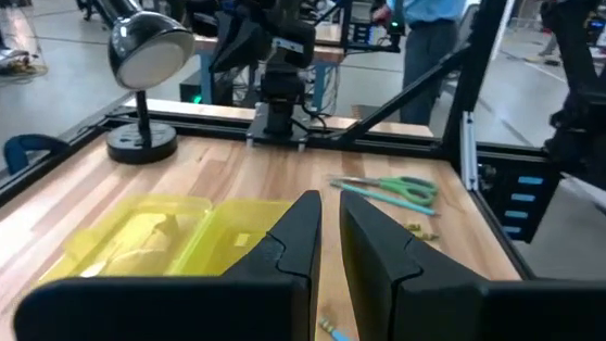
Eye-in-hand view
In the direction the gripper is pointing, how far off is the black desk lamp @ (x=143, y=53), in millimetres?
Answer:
389 millimetres.
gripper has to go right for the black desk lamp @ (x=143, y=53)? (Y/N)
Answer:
N.
